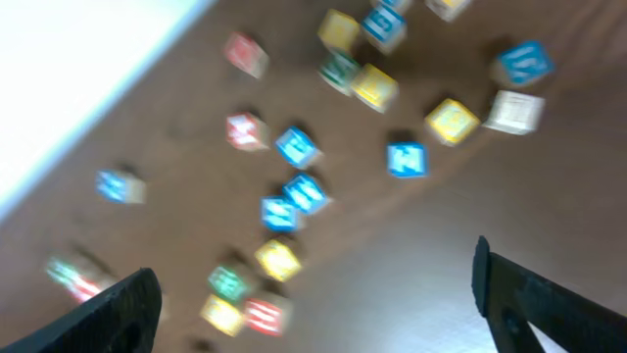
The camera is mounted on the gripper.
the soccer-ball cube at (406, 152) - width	3.5 cm.
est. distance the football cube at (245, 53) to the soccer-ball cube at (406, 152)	20.9 cm.
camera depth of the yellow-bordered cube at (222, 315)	34.3 cm.
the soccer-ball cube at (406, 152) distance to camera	30.3 cm.
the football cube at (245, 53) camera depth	35.9 cm.
